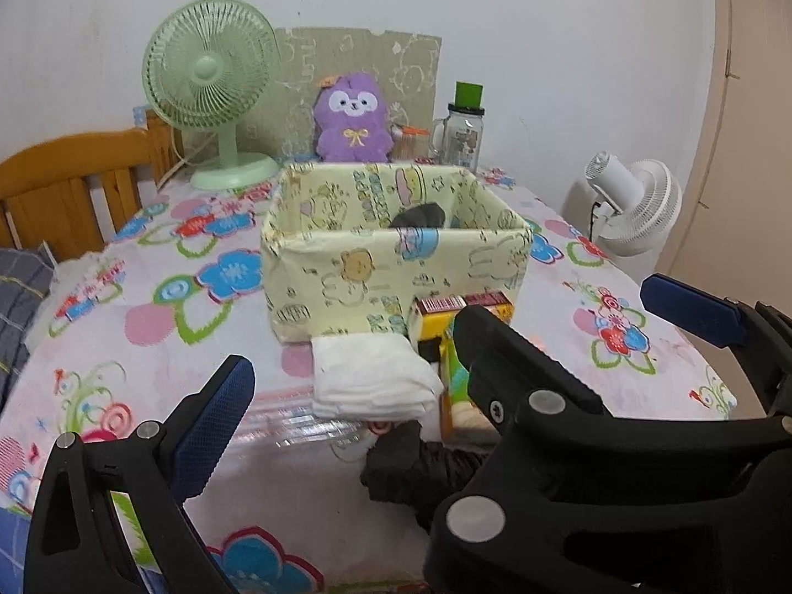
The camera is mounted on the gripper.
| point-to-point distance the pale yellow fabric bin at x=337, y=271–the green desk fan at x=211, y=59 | 0.39 meters. |
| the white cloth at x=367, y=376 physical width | 0.07 meters. |
